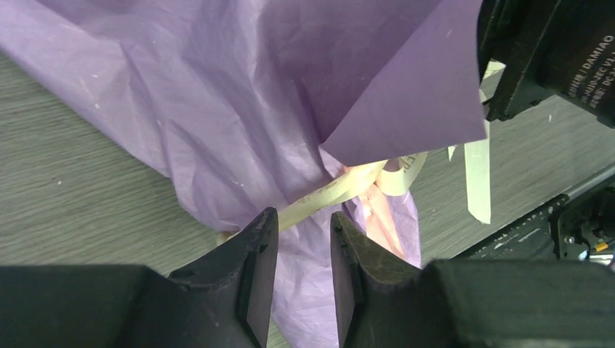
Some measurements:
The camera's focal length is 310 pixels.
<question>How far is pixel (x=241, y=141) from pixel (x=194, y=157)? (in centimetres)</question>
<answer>roughly 3.2 centimetres</answer>
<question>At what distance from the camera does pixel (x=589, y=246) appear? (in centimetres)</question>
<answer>roughly 40.0 centimetres</answer>
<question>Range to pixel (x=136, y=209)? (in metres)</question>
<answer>roughly 0.190 metres</answer>
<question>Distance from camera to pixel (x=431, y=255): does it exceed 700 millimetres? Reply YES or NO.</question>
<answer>NO</answer>
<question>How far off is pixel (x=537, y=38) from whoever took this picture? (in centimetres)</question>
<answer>roughly 13.6 centimetres</answer>
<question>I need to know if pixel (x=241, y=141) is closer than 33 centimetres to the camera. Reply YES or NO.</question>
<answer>YES</answer>
